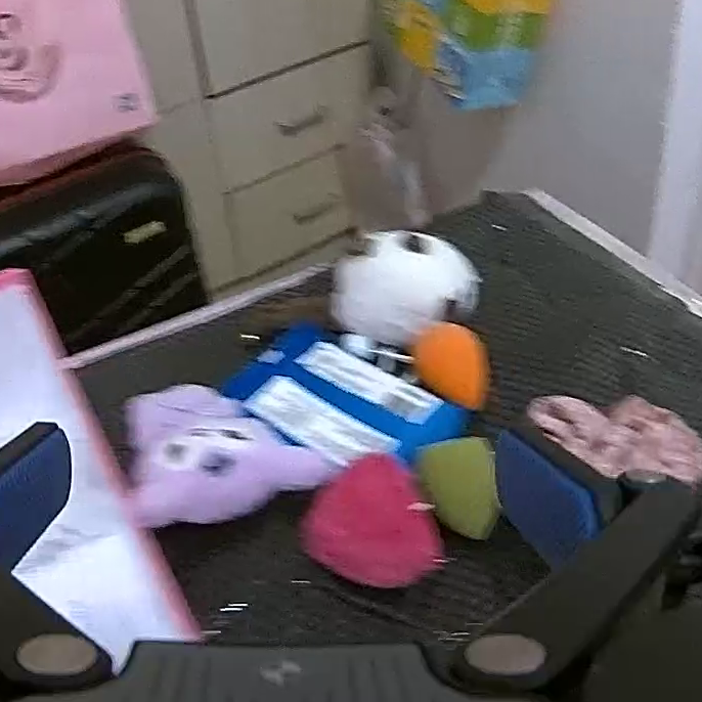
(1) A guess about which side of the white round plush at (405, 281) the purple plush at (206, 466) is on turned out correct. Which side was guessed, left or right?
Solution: left
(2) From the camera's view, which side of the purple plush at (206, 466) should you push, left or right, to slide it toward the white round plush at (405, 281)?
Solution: left
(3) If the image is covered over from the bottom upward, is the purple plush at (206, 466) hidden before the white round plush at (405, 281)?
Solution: yes
